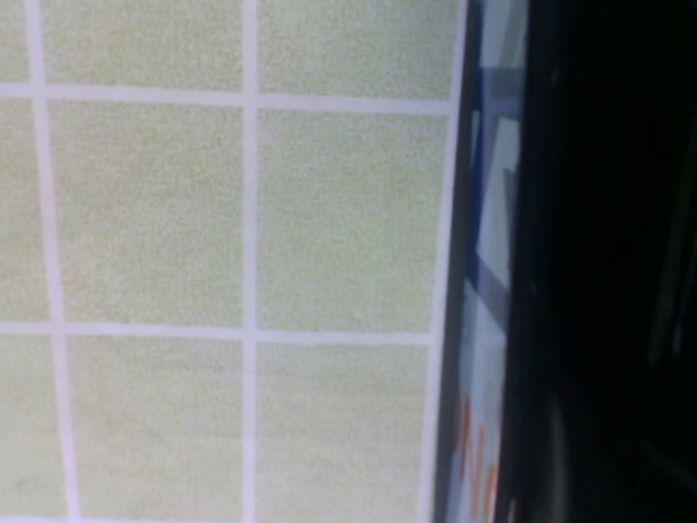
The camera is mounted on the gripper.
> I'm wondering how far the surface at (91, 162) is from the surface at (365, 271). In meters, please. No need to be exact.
0.06 meters
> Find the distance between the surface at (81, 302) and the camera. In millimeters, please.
141 millimeters
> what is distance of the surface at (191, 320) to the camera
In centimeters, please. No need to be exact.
14 centimeters
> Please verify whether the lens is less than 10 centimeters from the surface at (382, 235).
No
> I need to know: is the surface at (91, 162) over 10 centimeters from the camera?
Yes
